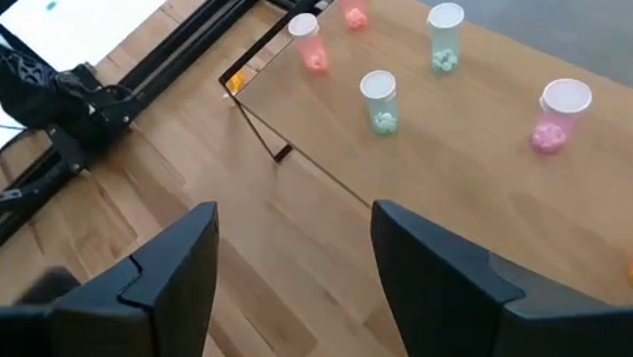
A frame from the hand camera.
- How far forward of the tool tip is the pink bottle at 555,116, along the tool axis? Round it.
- ~17 cm.
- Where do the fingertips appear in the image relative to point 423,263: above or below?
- Above.
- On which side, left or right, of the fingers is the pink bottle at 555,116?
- Right.
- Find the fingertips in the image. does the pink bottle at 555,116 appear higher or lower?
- Higher.
